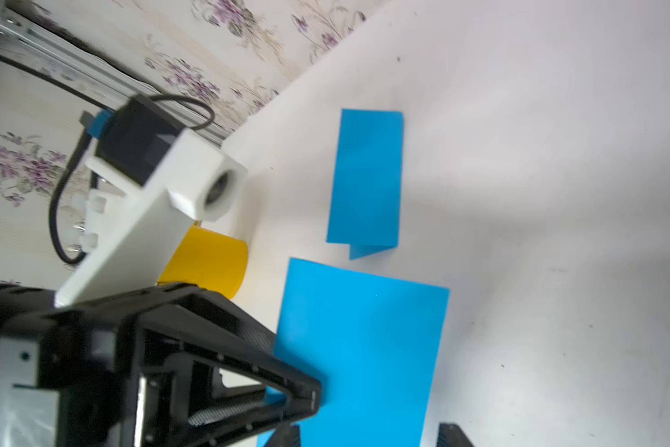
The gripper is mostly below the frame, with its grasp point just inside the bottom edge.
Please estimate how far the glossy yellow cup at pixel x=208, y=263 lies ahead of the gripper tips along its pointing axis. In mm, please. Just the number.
311
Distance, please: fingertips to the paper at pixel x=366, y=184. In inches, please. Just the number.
8.1
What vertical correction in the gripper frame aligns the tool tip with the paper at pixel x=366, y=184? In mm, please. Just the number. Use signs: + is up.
31
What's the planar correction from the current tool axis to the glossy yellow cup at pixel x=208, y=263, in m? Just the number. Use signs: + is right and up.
[-0.215, -0.093]
